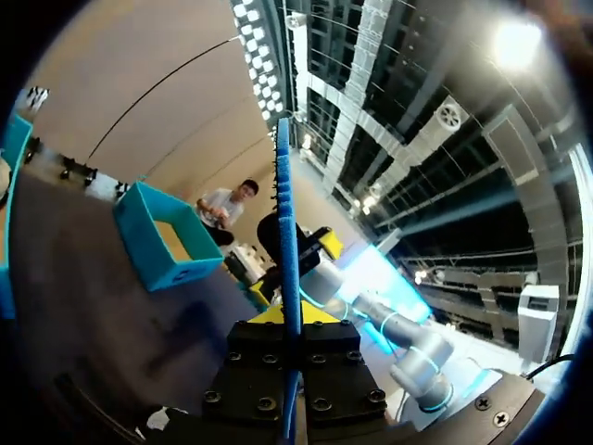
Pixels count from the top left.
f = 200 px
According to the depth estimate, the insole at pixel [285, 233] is 0.3 ft from the camera.
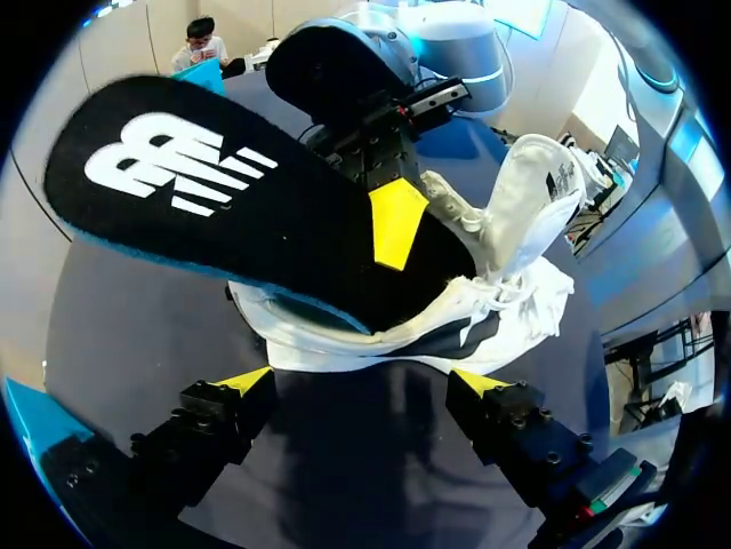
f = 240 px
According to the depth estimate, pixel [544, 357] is 0.7 ft from the camera.
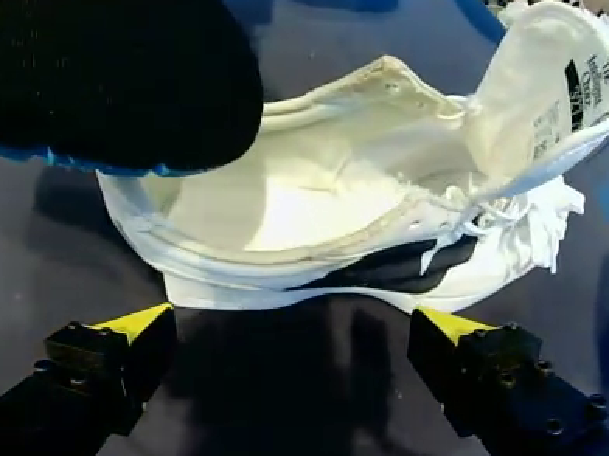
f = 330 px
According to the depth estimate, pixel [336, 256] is 0.4 ft from the camera.
